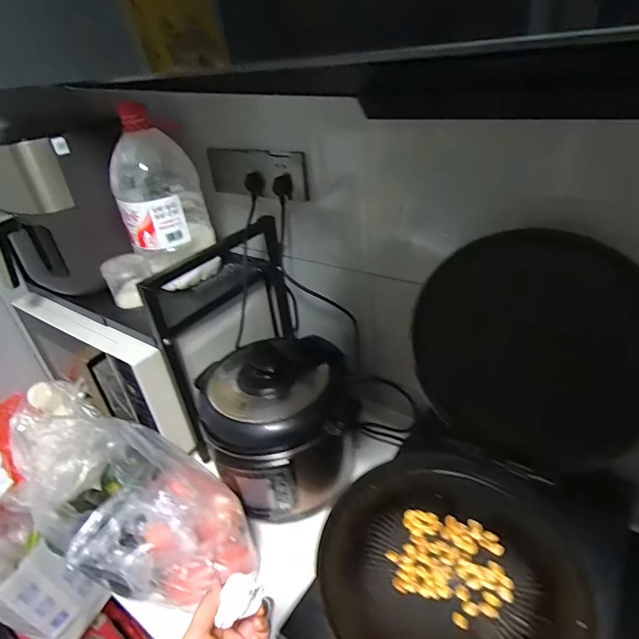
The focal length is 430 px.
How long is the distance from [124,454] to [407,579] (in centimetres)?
55.8

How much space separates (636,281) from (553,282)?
0.10m

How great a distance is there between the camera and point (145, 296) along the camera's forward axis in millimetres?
714

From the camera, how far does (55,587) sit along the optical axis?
0.89m

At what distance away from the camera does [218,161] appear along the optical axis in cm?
94.9

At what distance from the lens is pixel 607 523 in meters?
0.57

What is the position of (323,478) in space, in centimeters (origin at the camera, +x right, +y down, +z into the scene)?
(0.7, 28.5, 77.4)

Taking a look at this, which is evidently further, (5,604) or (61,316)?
(61,316)

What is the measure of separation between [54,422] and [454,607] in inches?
27.04

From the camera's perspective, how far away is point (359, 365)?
3.021 feet

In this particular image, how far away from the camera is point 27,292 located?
38.80 inches

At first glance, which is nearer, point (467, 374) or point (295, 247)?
point (467, 374)

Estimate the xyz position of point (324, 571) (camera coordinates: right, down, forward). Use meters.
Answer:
(0.006, 0.329, 0.562)

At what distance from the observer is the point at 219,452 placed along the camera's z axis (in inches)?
27.87

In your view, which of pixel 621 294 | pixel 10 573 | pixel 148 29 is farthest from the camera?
pixel 148 29

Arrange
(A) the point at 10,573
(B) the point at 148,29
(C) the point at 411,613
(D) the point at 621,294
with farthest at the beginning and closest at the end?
(B) the point at 148,29, (A) the point at 10,573, (D) the point at 621,294, (C) the point at 411,613

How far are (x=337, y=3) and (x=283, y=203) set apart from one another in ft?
3.92

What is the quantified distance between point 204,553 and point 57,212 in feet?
2.18

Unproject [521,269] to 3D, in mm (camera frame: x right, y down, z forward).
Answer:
(292, -72, 622)

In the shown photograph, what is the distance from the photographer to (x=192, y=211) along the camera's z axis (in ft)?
2.91

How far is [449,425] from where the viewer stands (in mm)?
667

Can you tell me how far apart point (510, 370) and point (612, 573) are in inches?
11.19

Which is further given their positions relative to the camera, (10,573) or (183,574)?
(10,573)
